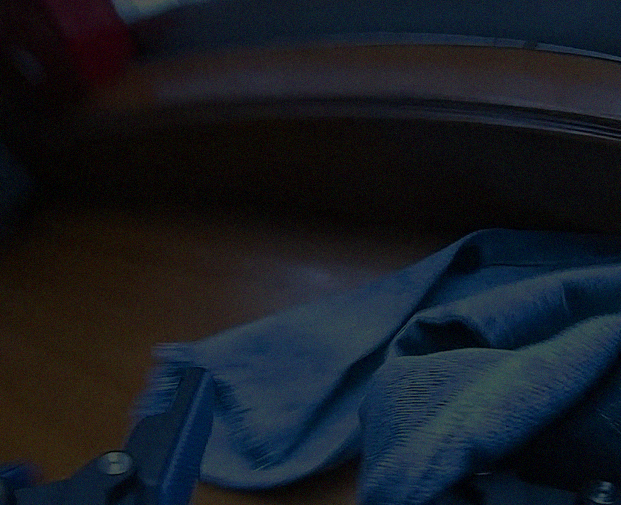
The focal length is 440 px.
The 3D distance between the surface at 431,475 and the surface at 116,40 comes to 0.553 m.
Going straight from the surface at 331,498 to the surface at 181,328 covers 0.164 m.
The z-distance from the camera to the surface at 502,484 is 0.068 m.
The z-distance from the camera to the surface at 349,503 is 0.201 m.
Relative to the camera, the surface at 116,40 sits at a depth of 0.454 m.
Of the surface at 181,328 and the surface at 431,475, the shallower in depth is the surface at 431,475.
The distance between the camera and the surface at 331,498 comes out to 0.205 m.
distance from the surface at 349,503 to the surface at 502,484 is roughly 0.160 m
